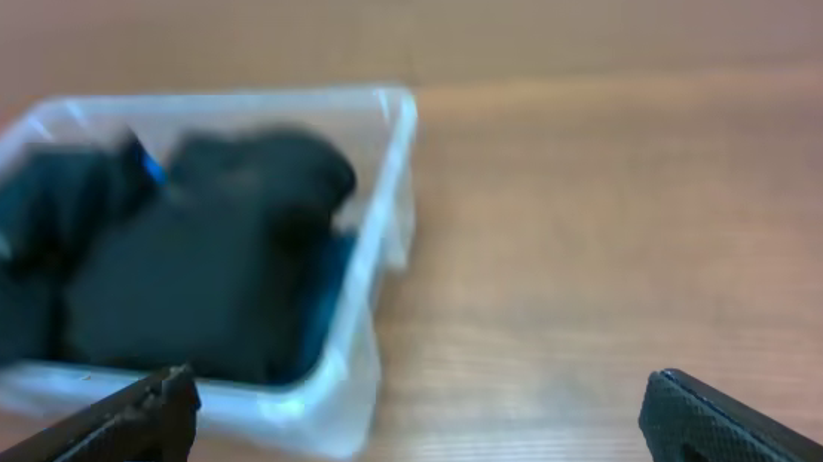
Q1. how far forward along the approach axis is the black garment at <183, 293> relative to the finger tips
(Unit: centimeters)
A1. about 15.8 cm

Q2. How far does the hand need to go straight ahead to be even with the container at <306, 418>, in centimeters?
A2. about 10.2 cm

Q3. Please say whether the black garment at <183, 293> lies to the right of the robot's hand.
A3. no

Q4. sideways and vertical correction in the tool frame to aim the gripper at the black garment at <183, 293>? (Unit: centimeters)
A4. left by 13.5 cm / down by 8.2 cm

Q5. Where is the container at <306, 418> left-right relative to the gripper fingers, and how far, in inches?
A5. left by 2.2 in

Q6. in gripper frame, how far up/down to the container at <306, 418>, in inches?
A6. down by 4.6 in

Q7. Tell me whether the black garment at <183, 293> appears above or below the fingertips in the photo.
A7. above

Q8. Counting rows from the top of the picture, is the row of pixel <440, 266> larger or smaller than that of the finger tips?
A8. smaller

